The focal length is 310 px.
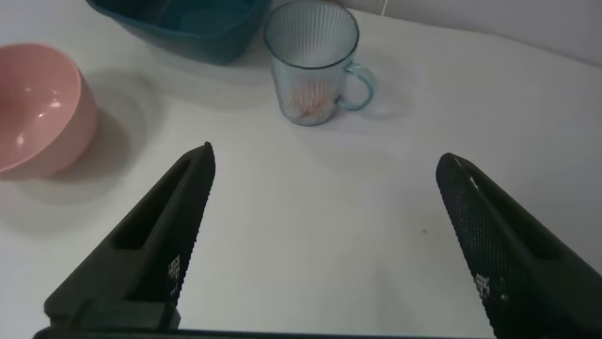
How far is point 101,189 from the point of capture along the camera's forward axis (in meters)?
0.33

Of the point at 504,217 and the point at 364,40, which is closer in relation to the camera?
the point at 504,217

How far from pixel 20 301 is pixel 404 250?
37.9cm

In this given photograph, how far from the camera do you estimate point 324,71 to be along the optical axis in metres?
0.27

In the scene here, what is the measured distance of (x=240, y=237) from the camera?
315mm

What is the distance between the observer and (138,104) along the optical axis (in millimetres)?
372

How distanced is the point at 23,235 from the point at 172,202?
337 mm

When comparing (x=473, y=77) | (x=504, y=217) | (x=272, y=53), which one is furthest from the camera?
(x=473, y=77)

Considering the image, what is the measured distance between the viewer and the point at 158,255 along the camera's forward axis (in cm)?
7.7

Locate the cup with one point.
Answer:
(310,62)

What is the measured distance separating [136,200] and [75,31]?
0.28 meters

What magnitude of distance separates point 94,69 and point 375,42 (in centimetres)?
37.3

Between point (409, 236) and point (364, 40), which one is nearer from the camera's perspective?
point (409, 236)

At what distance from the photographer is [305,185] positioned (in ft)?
1.11

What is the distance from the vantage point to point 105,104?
0.37m

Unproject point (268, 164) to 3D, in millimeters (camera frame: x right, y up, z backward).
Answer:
(-34, 10, -346)

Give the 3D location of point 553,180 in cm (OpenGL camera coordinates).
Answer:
(29.0, -0.8, -34.4)

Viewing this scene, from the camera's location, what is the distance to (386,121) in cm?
37.0
